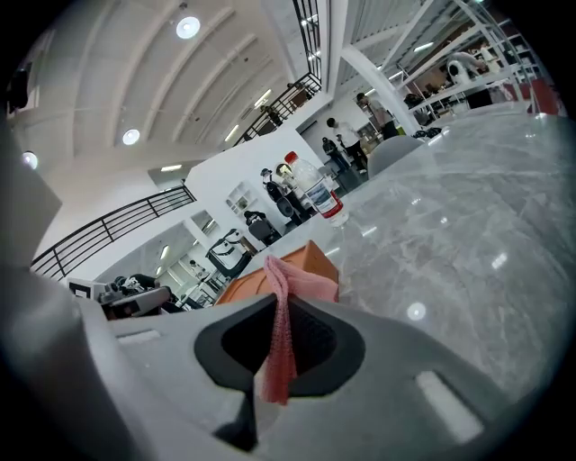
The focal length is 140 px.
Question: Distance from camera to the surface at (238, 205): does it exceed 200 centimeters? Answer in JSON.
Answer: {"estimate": true}

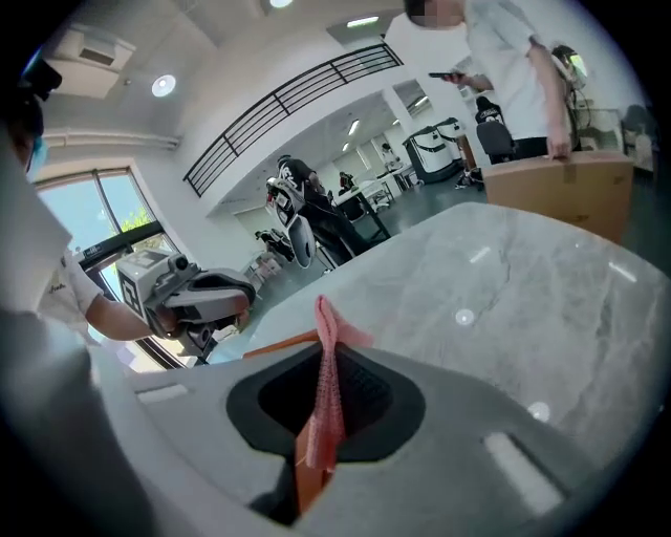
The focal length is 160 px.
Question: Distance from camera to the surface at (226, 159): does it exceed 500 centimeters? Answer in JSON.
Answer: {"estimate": false}

